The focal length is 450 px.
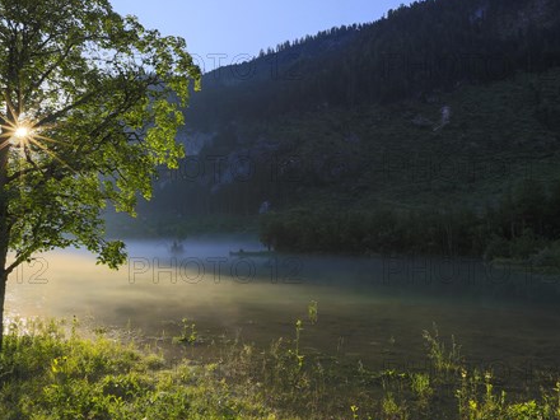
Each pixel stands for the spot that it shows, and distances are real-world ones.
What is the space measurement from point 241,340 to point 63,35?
578 inches

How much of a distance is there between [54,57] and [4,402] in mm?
11022

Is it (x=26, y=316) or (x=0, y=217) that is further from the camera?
(x=26, y=316)

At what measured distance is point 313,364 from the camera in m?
17.0

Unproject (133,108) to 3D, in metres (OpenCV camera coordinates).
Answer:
(-5.12, -3.52, 15.43)

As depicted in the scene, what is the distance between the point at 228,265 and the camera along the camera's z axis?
77.2 meters

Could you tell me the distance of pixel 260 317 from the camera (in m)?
27.5

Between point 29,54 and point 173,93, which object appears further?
point 173,93

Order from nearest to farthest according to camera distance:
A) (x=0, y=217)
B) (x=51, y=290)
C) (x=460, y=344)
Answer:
1. (x=0, y=217)
2. (x=460, y=344)
3. (x=51, y=290)

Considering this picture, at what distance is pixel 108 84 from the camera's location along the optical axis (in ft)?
48.0

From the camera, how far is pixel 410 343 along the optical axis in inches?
836

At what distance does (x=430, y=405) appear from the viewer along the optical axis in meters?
13.2

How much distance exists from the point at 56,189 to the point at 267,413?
30.3ft

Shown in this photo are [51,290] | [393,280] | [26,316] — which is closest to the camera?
[26,316]

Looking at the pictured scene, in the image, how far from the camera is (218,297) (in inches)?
1446

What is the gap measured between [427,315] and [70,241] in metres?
22.4

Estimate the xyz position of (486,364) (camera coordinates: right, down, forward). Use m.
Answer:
(7.86, 5.90, 17.91)

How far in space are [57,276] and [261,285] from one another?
27.1 meters

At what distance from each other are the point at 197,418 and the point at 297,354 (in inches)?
348

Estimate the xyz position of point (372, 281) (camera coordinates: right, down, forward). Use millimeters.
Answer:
(9907, 7772, 49876)

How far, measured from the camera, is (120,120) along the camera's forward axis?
15.5 m

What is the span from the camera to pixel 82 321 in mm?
25159

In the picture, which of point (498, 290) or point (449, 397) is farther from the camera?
point (498, 290)
